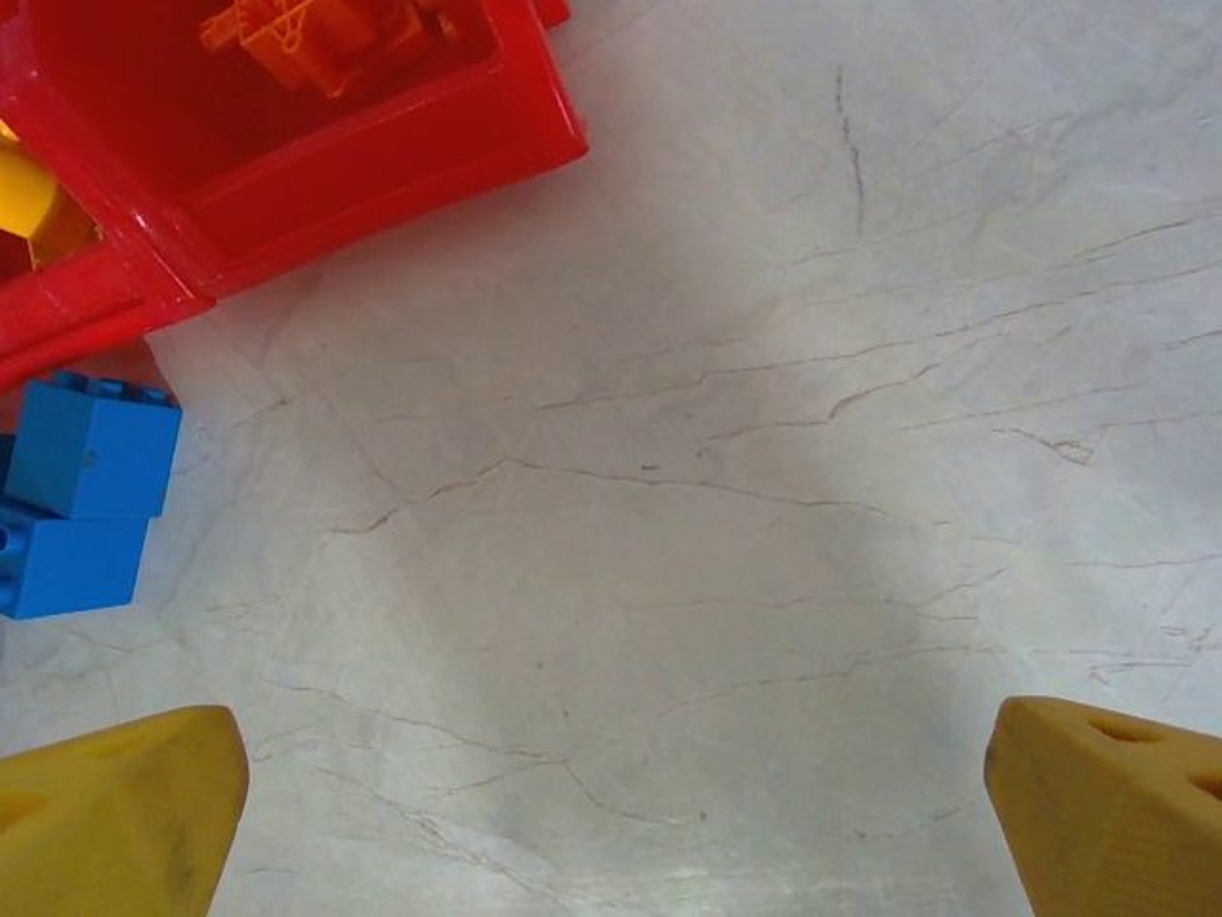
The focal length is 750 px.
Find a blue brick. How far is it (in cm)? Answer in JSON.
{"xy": [96, 438], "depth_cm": 23.1}
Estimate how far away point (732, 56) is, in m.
0.20
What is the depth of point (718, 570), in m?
0.20
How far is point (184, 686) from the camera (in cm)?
25.2
